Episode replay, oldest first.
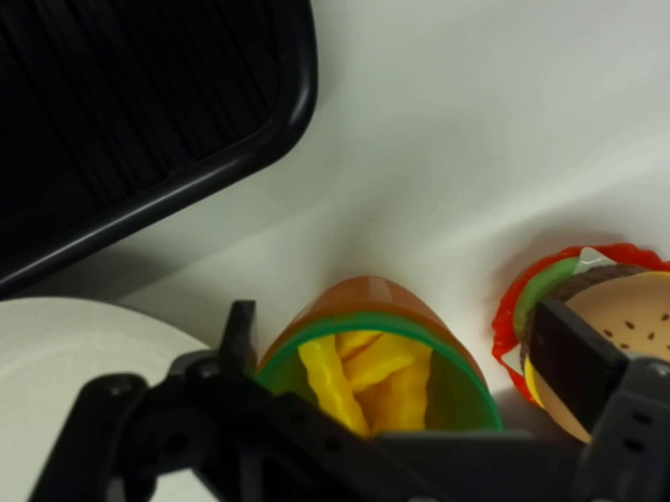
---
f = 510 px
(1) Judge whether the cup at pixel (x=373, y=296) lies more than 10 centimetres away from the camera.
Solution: Yes.
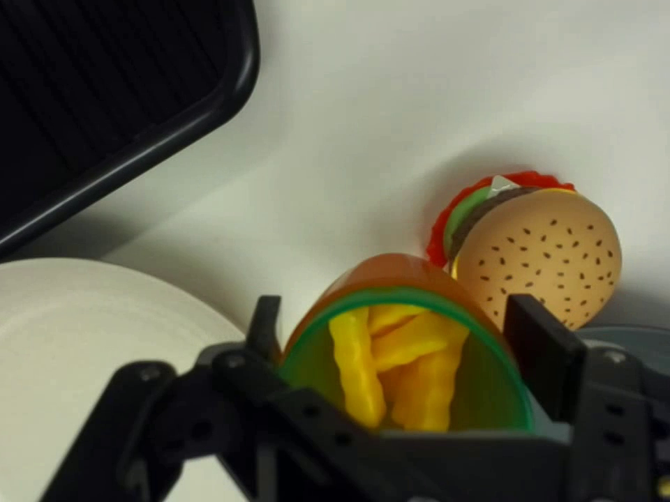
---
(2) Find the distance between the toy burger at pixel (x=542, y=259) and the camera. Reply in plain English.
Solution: In this image, the depth of the toy burger at pixel (x=542, y=259) is roughly 21.4 centimetres.
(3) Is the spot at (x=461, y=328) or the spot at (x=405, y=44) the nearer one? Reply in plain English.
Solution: Depth-wise, of the spot at (x=461, y=328) and the spot at (x=405, y=44), the nearer is the spot at (x=461, y=328).
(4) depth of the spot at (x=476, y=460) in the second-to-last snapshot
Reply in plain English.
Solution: The camera's distance to the spot at (x=476, y=460) in the second-to-last snapshot comes out to 9.2 centimetres.
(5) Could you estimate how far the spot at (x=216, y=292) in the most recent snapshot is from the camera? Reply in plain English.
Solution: The distance between the lens and the spot at (x=216, y=292) in the most recent snapshot is 28.2 centimetres.
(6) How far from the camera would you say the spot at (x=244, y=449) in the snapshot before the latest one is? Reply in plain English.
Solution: The spot at (x=244, y=449) in the snapshot before the latest one sits 9.3 centimetres from the camera.
